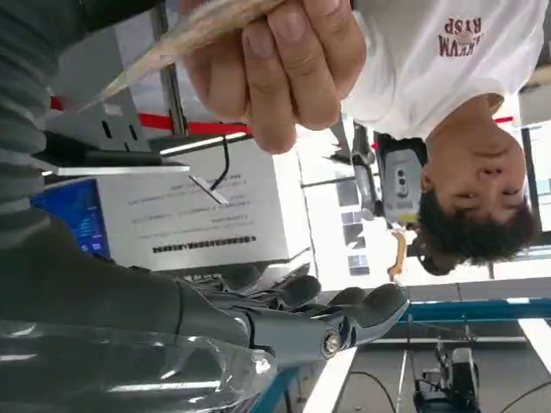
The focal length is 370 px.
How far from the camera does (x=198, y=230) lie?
6.260 m

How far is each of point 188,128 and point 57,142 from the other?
538 mm

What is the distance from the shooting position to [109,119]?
1.067 meters

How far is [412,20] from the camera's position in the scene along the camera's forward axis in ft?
2.011

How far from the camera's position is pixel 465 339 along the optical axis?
1.842m

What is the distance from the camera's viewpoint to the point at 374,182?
6.615 feet

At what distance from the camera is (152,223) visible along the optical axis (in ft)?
21.228

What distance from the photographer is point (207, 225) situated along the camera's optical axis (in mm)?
6206

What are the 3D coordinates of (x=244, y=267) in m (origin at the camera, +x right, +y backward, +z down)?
(-0.485, -6.020, 0.978)

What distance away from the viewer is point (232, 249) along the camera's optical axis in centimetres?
609.6

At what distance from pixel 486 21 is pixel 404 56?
6.08 inches

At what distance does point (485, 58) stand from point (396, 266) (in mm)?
1290

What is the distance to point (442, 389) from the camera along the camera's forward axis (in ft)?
6.148

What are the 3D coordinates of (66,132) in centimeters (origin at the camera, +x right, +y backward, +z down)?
(-56.0, -102.1, -20.0)

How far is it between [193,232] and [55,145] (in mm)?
5381

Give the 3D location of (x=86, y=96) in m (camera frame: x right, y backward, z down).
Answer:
(-0.503, -1.011, -0.293)
